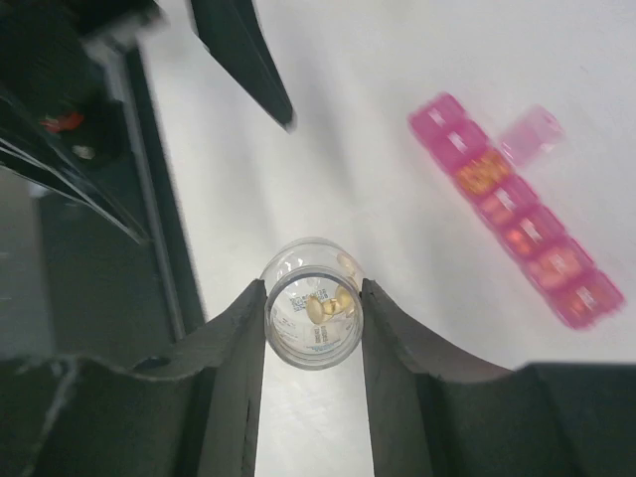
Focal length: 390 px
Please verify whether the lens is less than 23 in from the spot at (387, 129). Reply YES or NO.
YES
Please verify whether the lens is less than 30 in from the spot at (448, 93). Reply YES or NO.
YES
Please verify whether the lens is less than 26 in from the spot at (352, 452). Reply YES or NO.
YES
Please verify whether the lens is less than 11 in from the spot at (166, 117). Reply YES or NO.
NO
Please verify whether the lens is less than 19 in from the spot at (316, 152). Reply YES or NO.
YES
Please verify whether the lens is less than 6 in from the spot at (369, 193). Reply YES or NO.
NO
